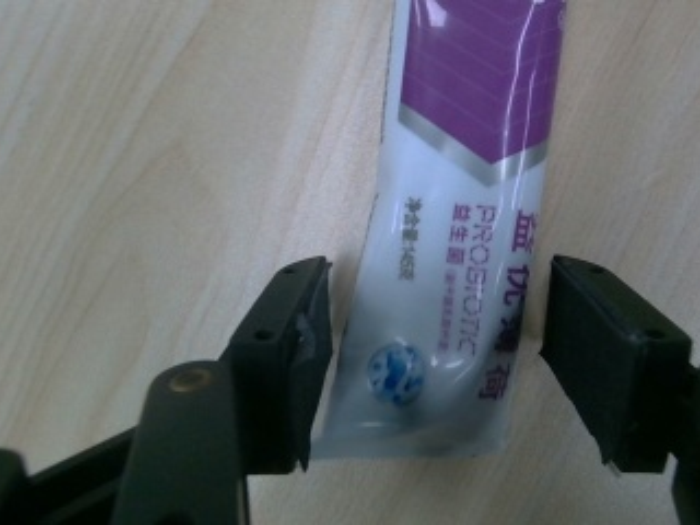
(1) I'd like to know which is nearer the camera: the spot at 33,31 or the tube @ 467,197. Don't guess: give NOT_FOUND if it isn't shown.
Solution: tube @ 467,197
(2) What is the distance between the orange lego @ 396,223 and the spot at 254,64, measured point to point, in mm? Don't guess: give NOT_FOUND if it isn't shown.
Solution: NOT_FOUND
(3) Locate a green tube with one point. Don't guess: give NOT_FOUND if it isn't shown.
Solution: NOT_FOUND
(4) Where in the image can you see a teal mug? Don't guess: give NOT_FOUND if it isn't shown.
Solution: NOT_FOUND
